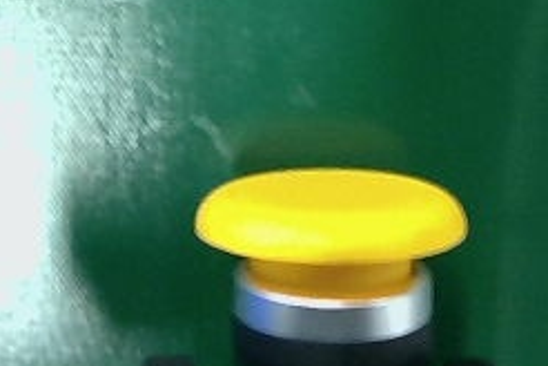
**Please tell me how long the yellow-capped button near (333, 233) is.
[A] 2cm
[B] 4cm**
B

